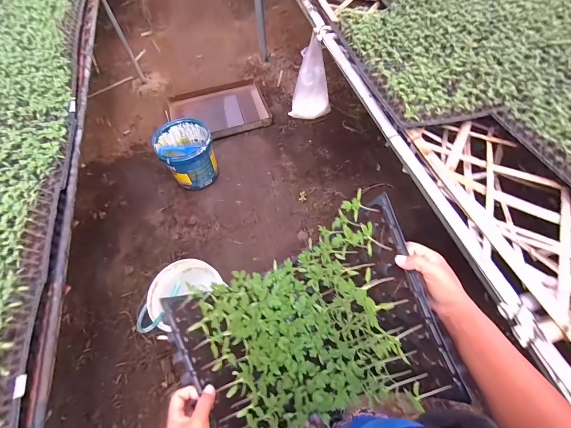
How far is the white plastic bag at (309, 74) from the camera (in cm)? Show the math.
Opposite edges: (322, 27), (302, 119)
Physical span ~ 44.6 cm
Apparent span = sqrt((322 - 302)**2 + (119 - 27)**2) = 94 px
Focal length ~ 290 px
Distance = focal length * physical span / apparent span = 290 * 44.6 / 94 = 137.6 cm
